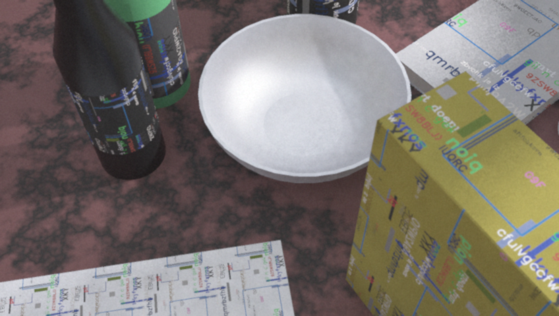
The estimated depth of the bowl near 300,96 from the camera is 60 cm.
From the look of it, point 177,28 is 55 cm from the camera.
In this image, the depth of point 367,292 is roughly 46 cm.
Point 395,81 has a depth from the camera of 56 cm.
Ranking point 534,3 and point 358,293 by depth, the farther comes out as point 534,3.
